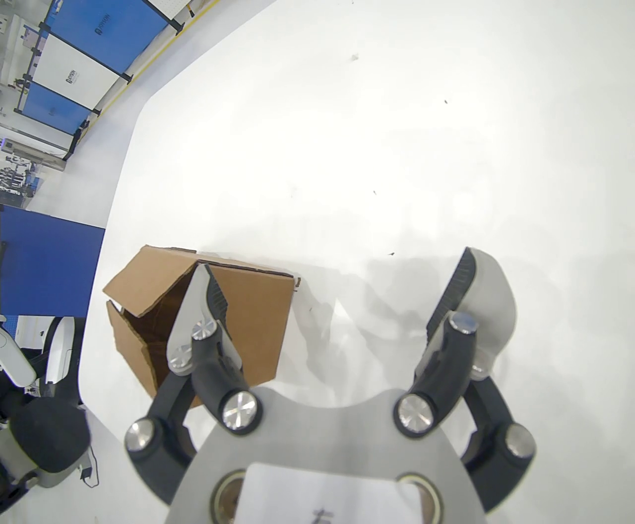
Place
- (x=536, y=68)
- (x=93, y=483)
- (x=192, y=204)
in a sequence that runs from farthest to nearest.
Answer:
1. (x=93, y=483)
2. (x=192, y=204)
3. (x=536, y=68)

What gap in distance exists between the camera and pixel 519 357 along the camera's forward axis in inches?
4.49

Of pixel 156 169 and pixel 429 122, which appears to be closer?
pixel 429 122

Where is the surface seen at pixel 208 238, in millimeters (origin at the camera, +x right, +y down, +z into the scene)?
(-128, -14, 260)

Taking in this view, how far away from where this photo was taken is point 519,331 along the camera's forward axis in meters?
0.116

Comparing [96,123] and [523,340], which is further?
[96,123]

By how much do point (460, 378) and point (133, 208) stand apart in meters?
0.503

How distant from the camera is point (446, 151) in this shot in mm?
155

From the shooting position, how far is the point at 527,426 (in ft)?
0.349

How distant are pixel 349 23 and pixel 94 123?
552.4 cm

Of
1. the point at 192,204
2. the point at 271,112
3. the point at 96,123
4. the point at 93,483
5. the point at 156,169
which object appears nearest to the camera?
the point at 271,112

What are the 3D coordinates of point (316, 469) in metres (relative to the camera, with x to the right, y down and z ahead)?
(-0.002, 0.045, 0.048)

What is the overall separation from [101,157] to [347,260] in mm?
4323

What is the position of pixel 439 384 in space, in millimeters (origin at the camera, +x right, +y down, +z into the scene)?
(31, 36, 64)

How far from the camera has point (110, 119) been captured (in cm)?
321.7

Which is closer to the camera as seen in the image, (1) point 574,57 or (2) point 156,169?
(1) point 574,57

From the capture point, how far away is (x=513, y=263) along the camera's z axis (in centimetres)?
12.4

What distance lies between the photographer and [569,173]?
0.120 m

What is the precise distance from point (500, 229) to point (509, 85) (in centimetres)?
9.4

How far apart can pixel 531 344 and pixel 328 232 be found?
0.133m

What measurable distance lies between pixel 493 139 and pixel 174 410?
201 mm

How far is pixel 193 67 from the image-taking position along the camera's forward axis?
0.398 meters

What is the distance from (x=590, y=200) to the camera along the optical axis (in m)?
0.113
